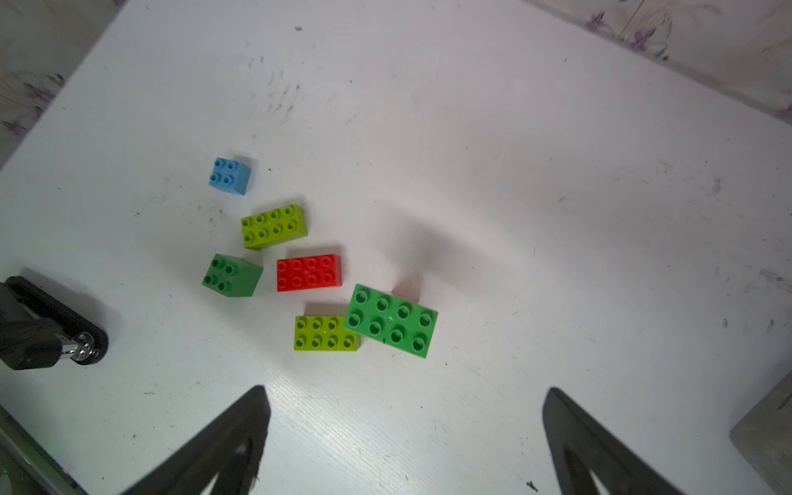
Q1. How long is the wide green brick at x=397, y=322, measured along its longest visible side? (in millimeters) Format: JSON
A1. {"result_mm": 63}

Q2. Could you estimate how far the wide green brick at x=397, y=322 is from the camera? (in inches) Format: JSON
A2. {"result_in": 7.9}

